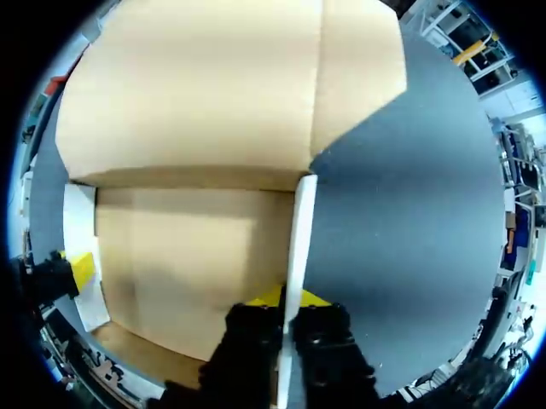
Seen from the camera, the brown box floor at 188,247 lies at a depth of 12 centimeters.
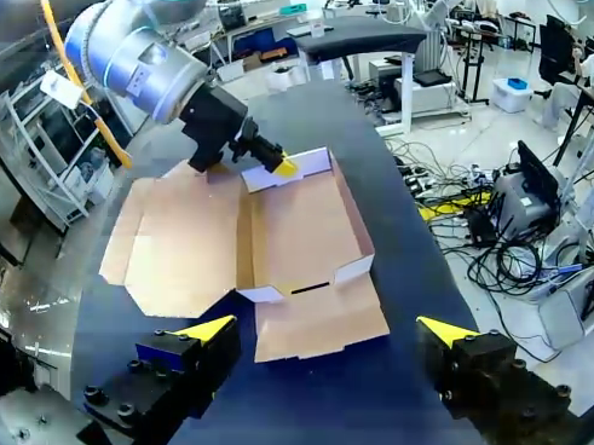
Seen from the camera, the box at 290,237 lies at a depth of 34 centimeters.
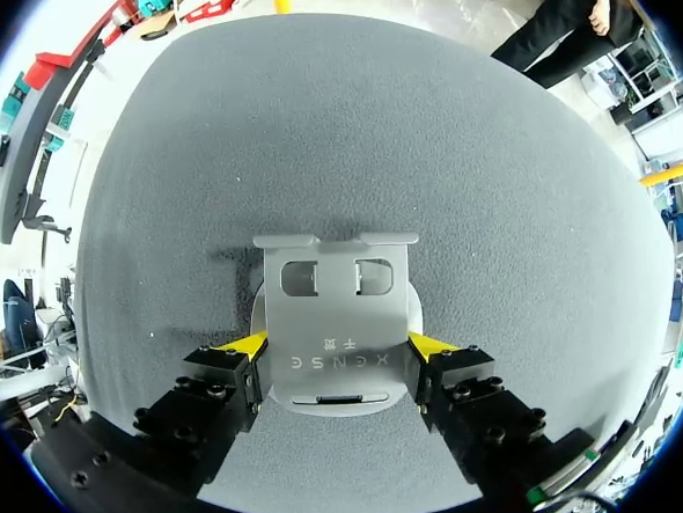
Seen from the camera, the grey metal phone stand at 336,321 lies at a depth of 10 centimeters.
